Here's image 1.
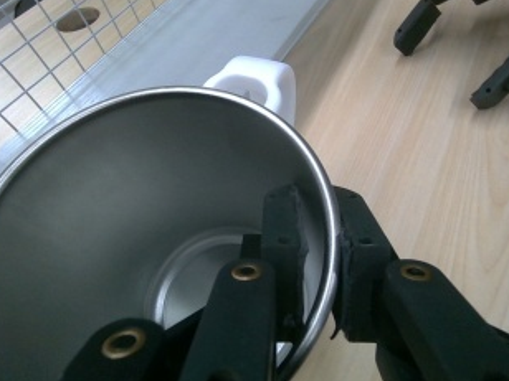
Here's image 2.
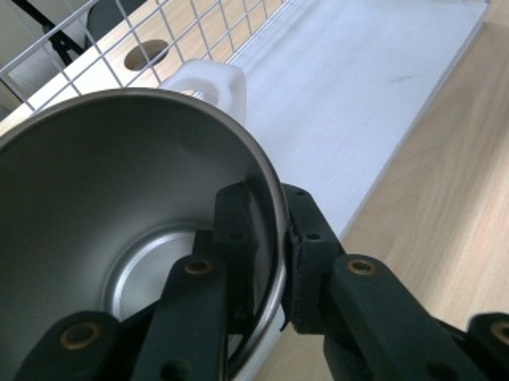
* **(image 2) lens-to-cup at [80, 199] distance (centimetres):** 14.6
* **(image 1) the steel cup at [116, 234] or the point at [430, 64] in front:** steel cup at [116, 234]
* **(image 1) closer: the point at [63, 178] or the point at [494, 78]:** point at [63, 178]
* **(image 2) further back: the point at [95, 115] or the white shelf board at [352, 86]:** white shelf board at [352, 86]
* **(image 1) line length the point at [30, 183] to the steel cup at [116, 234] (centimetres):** 4.4
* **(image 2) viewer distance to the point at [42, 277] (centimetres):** 13.3
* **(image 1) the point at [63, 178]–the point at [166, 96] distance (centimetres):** 4.7
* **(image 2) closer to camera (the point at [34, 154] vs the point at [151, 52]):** point at [34, 154]
